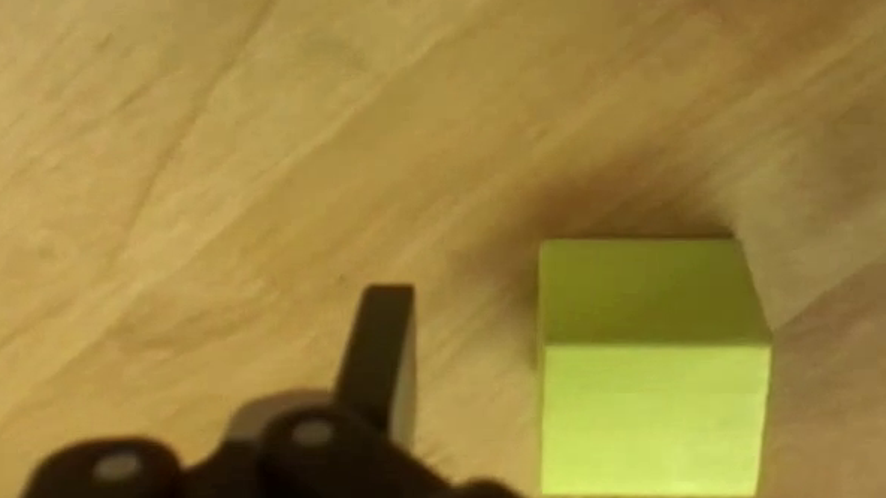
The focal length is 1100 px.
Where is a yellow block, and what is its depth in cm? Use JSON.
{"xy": [653, 415], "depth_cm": 16.7}
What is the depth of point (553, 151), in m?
0.180
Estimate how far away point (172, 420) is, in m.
0.200
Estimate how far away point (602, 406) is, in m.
0.166
